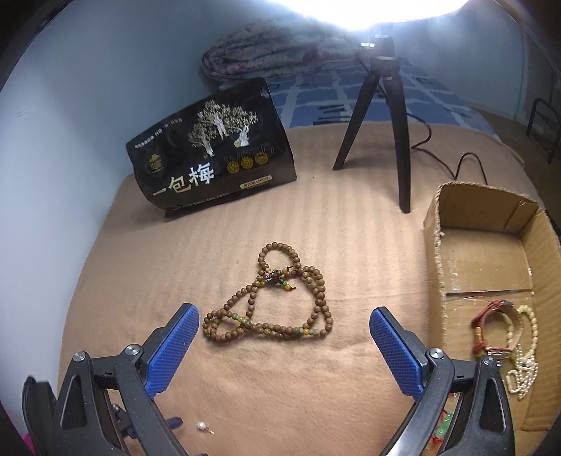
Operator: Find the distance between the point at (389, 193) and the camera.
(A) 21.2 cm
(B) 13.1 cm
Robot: A
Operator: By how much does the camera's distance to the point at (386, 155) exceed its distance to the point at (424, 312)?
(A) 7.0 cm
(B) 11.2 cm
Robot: B
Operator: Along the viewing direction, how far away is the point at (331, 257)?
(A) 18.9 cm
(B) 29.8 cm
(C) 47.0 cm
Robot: A
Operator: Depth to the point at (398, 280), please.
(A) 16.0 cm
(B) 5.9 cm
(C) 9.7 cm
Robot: A
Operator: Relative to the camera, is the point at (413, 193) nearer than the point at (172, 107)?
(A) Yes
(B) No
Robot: A
